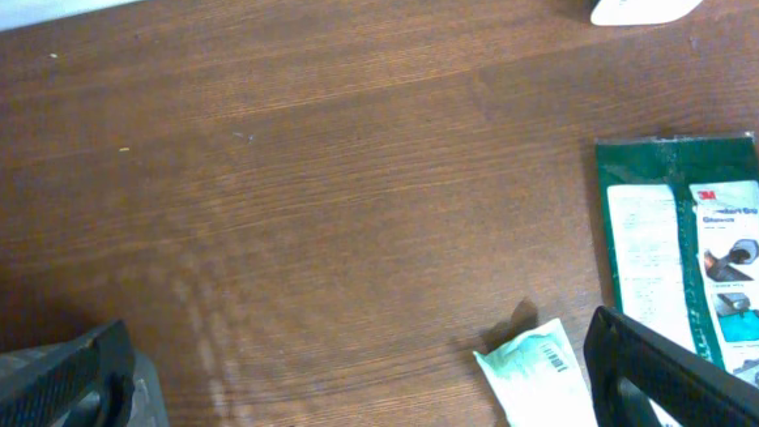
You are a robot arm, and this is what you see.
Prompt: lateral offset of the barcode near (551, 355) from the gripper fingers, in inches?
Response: 6.6 in right.

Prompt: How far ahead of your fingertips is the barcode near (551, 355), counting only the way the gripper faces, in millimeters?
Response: 180 mm.

